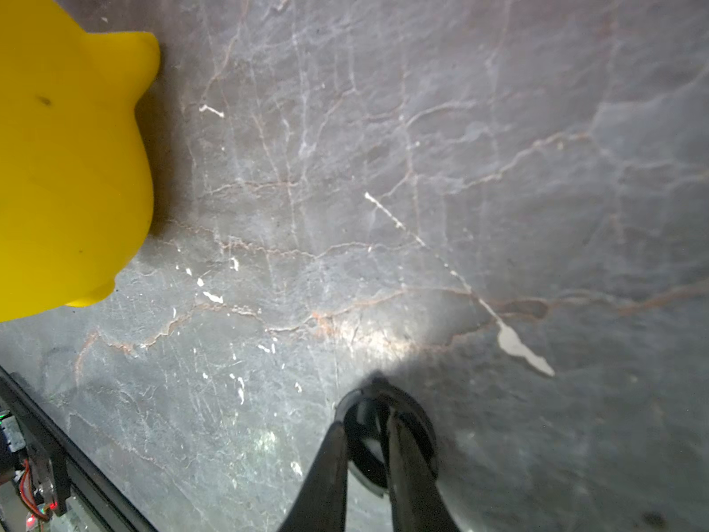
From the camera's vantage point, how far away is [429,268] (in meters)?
0.084

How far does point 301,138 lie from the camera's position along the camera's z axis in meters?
0.101

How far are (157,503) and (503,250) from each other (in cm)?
26.3

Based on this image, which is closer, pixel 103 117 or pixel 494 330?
pixel 494 330

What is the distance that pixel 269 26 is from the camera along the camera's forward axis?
0.101 metres

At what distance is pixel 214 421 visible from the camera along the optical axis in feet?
0.505

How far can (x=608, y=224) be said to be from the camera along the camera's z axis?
0.062 meters

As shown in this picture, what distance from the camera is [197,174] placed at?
0.132 m

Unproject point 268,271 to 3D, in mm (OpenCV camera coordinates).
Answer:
(-34, 2, 118)

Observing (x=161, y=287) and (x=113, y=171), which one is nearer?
(x=113, y=171)

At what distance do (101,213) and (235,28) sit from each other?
3.06 inches

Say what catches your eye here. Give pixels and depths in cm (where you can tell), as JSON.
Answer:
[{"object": "yellow pig", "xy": [43, 161], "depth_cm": 9.2}, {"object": "loose plug", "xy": [418, 438]}]

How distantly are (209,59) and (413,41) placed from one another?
0.085m

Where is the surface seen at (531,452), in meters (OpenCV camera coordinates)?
(0.047, 0.046, 0.077)

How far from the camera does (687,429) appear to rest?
6.0 centimetres

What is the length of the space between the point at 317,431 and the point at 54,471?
32.9 cm

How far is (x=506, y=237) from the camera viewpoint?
0.073 m

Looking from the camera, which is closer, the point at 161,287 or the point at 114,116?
the point at 114,116
